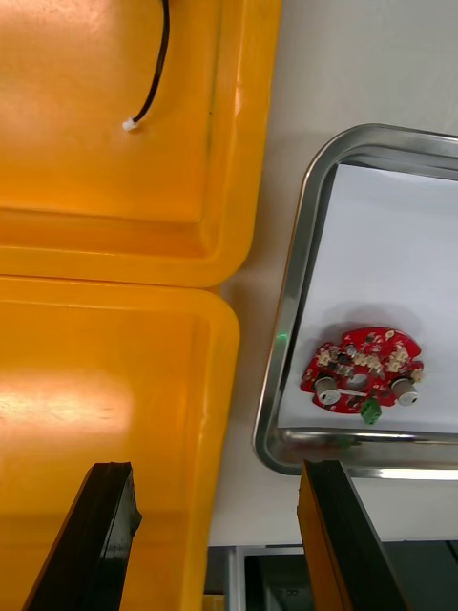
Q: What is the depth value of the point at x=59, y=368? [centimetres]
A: I'd say 27.4 centimetres.
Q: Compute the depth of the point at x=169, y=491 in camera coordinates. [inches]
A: About 12.9 inches.
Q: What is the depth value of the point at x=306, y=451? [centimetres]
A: The camera is 30.4 centimetres from the point at x=306, y=451.
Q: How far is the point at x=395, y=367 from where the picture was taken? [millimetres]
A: The point at x=395, y=367 sits about 278 millimetres away.
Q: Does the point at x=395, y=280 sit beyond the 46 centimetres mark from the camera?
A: no
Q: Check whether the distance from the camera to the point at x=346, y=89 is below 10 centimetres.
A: no
